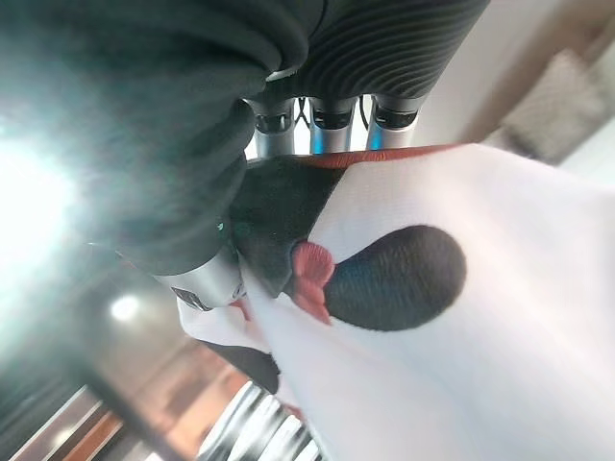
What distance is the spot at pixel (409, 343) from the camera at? 7.6 centimetres.
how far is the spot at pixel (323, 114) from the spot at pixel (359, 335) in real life 8.7 centimetres.
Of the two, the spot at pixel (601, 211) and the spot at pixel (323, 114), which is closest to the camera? The spot at pixel (601, 211).
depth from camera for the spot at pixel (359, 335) 8.0 centimetres.
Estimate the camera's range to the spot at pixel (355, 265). 8.2 centimetres.
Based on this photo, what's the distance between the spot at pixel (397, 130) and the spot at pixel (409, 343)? 8.3 centimetres.
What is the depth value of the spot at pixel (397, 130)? 11.9 centimetres.
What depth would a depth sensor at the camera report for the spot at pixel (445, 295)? 7.5 centimetres.
